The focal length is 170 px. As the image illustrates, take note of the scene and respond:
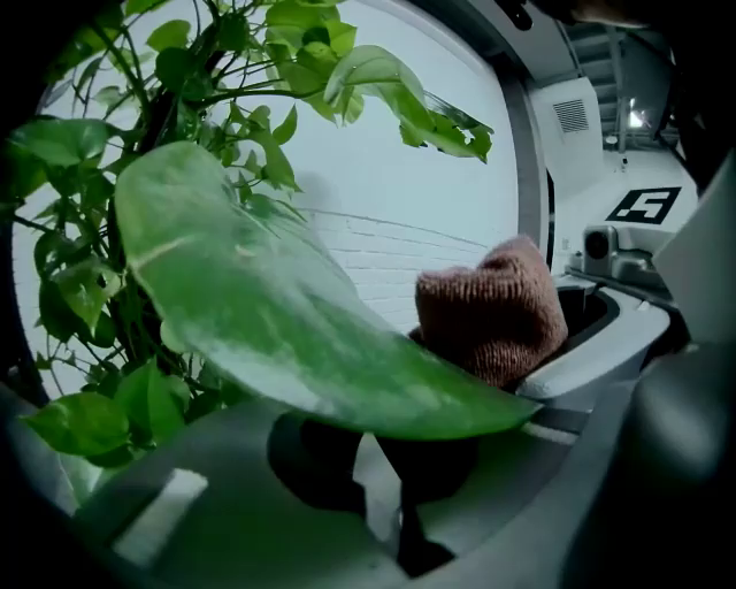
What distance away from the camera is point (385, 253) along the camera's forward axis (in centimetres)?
68.9

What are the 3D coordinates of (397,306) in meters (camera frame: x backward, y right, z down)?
(-0.779, 0.134, 0.067)

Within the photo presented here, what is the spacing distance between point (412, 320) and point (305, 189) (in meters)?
0.724

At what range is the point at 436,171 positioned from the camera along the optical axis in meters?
0.704

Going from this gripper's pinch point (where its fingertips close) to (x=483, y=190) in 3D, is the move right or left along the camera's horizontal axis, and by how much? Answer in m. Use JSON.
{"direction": "right", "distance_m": 0.724}

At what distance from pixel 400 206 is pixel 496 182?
3.017 feet

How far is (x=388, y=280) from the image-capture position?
0.723 meters

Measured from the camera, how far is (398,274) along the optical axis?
739 millimetres

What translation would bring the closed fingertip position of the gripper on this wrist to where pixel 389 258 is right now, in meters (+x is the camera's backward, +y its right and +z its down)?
(-0.592, 0.080, -0.192)

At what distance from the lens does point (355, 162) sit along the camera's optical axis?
1.793 ft

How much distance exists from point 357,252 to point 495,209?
3.531 ft

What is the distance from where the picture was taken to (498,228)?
3.424 ft

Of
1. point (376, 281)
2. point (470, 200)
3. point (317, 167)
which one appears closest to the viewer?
point (317, 167)

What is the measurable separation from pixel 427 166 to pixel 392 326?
2.515 ft

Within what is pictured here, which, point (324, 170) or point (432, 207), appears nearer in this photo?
point (324, 170)

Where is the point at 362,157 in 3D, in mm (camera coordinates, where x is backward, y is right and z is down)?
(-550, -19, -502)

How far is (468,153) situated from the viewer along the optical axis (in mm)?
201

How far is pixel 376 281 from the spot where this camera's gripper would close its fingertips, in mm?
599

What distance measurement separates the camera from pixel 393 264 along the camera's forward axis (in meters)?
0.717

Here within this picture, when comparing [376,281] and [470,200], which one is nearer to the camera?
[376,281]

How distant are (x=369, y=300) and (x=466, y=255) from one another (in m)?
0.655

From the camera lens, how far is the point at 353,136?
0.513m

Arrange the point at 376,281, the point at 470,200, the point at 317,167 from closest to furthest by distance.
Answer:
the point at 317,167, the point at 376,281, the point at 470,200

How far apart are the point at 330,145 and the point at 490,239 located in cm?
111.2

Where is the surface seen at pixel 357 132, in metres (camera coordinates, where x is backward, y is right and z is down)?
(-0.514, -0.040, -0.596)

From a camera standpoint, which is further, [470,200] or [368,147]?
[470,200]
